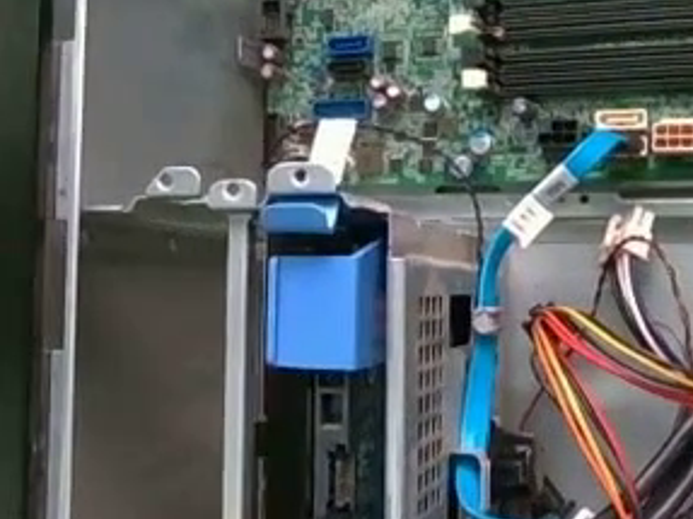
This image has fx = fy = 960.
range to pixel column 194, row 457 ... 34 cm
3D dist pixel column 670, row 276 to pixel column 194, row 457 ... 18 cm
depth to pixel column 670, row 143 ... 32 cm
